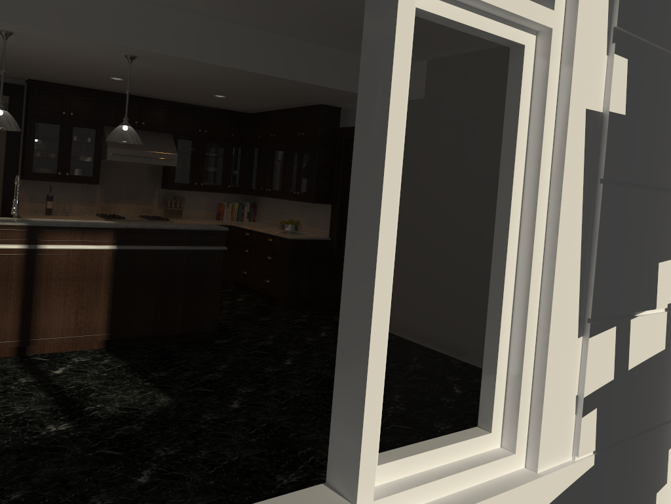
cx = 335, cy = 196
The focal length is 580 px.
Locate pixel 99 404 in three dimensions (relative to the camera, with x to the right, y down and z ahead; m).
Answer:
(-1.56, 1.37, 3.83)

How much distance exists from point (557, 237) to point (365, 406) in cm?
95

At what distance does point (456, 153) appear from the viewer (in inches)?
228

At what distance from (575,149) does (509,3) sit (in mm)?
586

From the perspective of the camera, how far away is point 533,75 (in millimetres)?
2125

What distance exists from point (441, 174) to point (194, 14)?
2832 millimetres

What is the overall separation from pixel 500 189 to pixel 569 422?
935mm

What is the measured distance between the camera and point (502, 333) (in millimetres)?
2111

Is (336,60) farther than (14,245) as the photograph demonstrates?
Yes

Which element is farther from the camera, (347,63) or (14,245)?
(347,63)

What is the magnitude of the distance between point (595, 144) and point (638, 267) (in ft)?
2.00

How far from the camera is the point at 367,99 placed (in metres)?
1.73

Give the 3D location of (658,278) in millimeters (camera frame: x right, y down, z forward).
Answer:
(1414, 356, 2535)

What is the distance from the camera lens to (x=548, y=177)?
2.11 meters

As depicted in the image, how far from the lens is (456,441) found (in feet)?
6.59

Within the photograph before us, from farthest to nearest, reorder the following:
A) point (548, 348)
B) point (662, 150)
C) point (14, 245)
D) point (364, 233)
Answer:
1. point (14, 245)
2. point (662, 150)
3. point (548, 348)
4. point (364, 233)

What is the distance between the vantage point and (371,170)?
169cm

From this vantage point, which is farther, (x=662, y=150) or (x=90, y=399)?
(x=90, y=399)

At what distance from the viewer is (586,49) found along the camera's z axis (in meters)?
2.12

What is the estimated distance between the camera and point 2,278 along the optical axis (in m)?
4.50

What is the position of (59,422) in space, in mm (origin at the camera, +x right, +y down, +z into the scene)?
(-1677, 1368, 3512)

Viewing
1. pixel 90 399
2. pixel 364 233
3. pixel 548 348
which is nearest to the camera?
pixel 364 233

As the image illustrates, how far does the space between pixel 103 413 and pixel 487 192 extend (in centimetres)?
367
